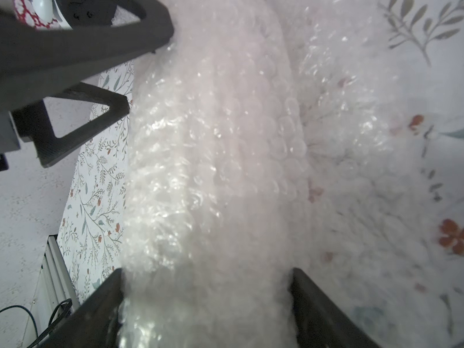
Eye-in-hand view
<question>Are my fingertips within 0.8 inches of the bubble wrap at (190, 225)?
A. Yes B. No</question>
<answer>B. No</answer>
